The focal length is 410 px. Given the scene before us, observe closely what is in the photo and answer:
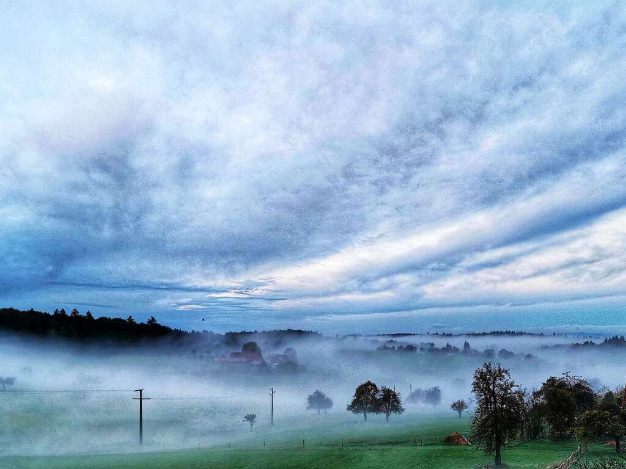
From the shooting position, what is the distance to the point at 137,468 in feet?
241

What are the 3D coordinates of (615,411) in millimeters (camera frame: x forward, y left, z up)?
(71125, -52624, -30915)

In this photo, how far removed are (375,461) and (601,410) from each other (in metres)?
39.4

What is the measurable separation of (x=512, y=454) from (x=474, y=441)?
12532mm

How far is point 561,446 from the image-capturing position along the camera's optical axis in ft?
246

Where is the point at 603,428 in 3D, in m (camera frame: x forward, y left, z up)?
(58.00, -41.26, -27.55)

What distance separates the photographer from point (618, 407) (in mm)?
73188

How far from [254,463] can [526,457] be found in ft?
147

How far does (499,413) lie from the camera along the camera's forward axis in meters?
59.1

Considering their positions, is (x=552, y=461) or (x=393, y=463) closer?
(x=552, y=461)

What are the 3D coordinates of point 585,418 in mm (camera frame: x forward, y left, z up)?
(60125, -40077, -27123)

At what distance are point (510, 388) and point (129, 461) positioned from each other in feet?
233

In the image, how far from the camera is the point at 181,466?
72688 mm

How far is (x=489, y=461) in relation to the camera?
60.7 meters

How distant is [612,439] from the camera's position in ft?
238

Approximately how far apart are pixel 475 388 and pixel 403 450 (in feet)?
77.9

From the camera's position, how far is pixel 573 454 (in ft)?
189

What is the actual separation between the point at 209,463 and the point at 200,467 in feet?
8.88

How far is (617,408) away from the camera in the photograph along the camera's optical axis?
72750 mm
